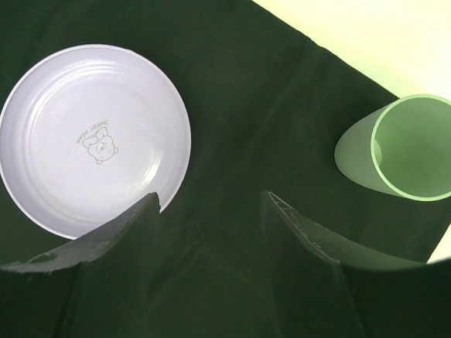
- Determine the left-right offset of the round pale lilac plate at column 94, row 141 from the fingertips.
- About 0.124 metres left, I think.
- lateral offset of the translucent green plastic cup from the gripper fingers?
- My estimate is 0.188 metres right.
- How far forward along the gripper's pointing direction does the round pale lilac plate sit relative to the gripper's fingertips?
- About 0.144 metres.
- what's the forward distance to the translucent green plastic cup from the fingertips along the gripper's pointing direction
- The translucent green plastic cup: 0.105 metres.
